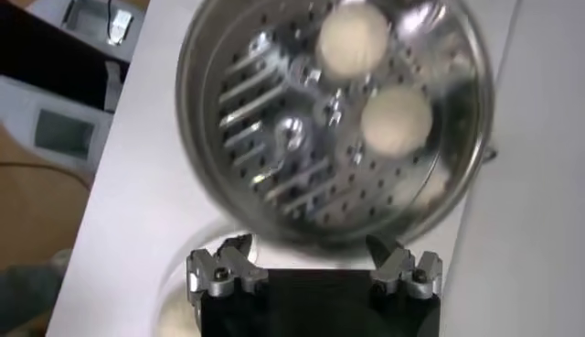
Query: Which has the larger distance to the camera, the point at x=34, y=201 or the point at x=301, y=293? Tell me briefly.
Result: The farther one is the point at x=34, y=201.
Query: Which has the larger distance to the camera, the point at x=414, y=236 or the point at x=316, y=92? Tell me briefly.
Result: The farther one is the point at x=316, y=92.
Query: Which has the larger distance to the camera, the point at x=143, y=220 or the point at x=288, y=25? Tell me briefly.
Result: The farther one is the point at x=143, y=220.
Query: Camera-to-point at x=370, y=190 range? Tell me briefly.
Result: 34.7 cm, roughly.
